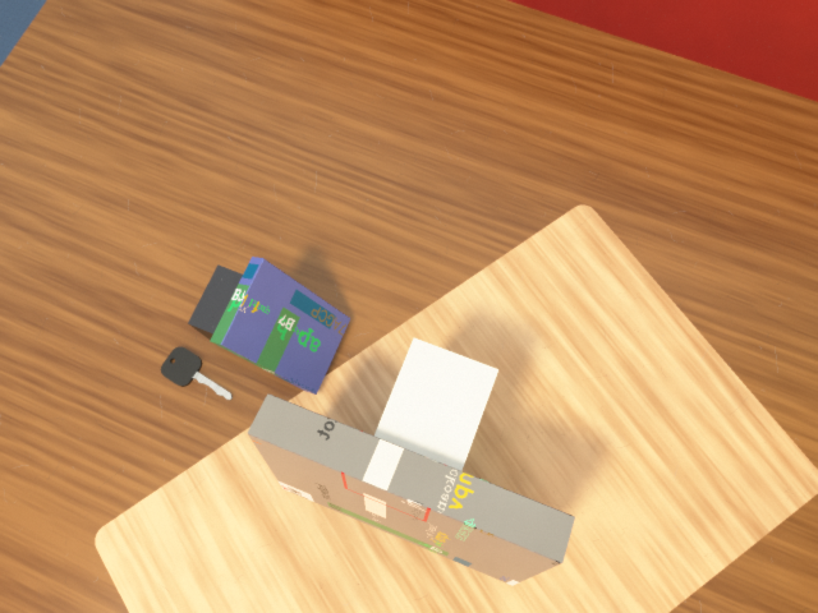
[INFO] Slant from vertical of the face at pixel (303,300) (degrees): 34
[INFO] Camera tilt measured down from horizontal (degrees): 73
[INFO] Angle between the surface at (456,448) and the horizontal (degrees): 0
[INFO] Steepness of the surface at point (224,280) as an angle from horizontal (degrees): 0
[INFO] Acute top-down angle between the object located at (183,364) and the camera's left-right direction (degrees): 32
